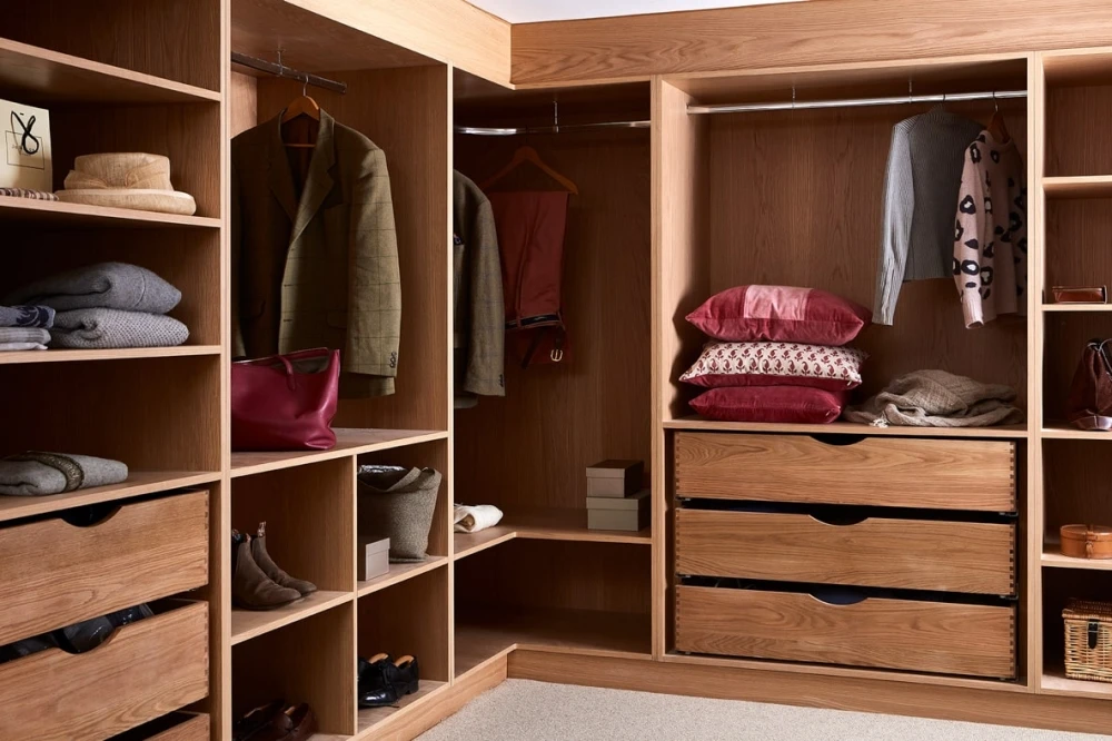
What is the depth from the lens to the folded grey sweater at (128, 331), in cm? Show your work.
Opposite edges: (49, 331), (188, 329)
True size across the view ≈ 24.5 cm
Size in the image = √((188 - 49)² + (331 - 329)²) = 139 px
Focal length ≈ 1200 px
Distance from the camera = focal length × true size / size in the image = 1200 × 24.5 / 139 = 211.5 cm
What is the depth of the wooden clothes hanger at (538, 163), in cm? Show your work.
Opposite edges: (483, 184), (578, 189)
True size across the view ≈ 31.0 cm
Size in the image = √((578 - 483)² + (189 - 184)²) = 95 px
Distance from the camera = focal length × true size / size in the image = 1200 × 31.0 / 95 = 391.6 cm
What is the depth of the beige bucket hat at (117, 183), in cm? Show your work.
Opposite edges: (56, 192), (196, 207)
True size across the view ≈ 26.1 cm
Size in the image = √((196 - 56)² + (207 - 192)²) = 141 px
Distance from the camera = focal length × true size / size in the image = 1200 × 26.1 / 141 = 222.1 cm
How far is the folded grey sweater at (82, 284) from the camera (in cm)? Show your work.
Opposite edges: (8, 295), (181, 301)
True size across the view ≈ 30.7 cm
Size in the image = √((181 - 8)² + (301 - 295)²) = 173 px
Distance from the camera = focal length × true size / size in the image = 1200 × 30.7 / 173 = 212.9 cm
